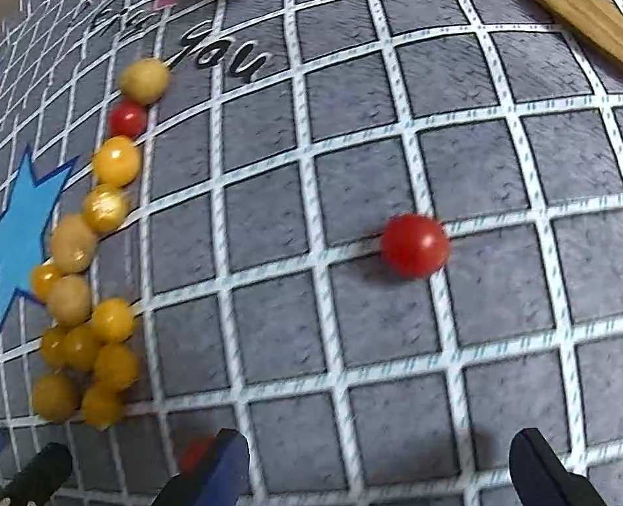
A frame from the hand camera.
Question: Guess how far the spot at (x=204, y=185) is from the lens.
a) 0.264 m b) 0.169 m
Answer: b

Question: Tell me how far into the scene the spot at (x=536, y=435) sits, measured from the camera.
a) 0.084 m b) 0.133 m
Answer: a

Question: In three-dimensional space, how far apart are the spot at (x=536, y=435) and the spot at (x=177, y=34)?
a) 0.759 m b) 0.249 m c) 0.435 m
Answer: b

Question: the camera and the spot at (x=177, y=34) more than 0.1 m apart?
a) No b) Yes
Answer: b

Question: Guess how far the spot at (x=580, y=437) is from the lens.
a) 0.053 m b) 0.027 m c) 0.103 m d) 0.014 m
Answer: c

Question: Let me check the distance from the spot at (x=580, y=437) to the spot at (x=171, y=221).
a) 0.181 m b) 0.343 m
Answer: a

